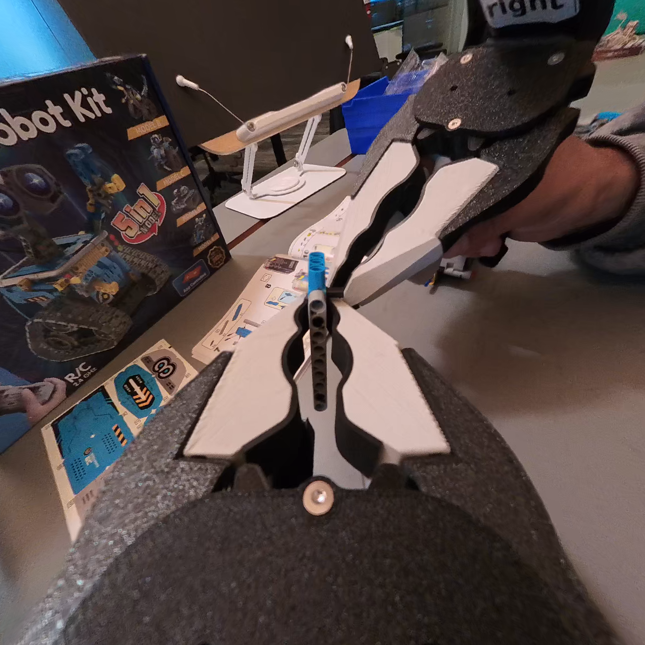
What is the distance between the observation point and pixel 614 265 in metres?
0.222

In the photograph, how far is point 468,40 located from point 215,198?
210.3 cm

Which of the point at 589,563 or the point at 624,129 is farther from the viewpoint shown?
the point at 624,129

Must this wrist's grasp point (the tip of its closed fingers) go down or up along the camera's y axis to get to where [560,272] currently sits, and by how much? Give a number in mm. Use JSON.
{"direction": "up", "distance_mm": 34}

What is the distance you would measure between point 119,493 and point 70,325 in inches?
11.43

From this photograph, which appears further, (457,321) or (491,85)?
(457,321)

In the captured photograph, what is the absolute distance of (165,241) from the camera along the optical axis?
0.314 metres

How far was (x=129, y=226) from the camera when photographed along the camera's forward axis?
27.7cm

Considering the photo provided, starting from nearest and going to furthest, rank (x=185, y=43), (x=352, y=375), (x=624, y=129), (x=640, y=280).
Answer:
(x=352, y=375), (x=624, y=129), (x=640, y=280), (x=185, y=43)

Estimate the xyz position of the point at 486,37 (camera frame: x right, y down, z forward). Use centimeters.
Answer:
(8.5, -14.7, 13.9)

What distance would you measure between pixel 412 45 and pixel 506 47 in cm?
626.9

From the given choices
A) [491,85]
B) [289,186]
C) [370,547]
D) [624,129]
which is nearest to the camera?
[370,547]

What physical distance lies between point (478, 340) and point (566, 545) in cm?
13.7

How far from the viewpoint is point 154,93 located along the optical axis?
259mm

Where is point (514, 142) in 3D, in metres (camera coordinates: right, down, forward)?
(0.087, -0.081, 0.123)

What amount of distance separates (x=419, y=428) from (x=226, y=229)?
498 millimetres

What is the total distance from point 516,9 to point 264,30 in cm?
40.3

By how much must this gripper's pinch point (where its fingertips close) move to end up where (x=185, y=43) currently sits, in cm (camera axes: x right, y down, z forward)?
(-16.6, -32.4, 17.5)

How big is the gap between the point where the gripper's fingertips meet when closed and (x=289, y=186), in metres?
0.471

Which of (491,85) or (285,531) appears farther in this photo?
(491,85)

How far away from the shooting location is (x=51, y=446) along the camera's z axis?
0.243 meters

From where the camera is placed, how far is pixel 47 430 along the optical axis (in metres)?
0.256

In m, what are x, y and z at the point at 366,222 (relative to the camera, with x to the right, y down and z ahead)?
(0.024, -0.055, 0.149)

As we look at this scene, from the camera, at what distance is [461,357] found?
0.226 meters

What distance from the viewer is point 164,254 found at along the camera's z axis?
1.043ft

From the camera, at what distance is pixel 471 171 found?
12.8cm

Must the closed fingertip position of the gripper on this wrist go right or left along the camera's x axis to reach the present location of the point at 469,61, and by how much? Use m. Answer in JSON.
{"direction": "right", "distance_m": 0.078}
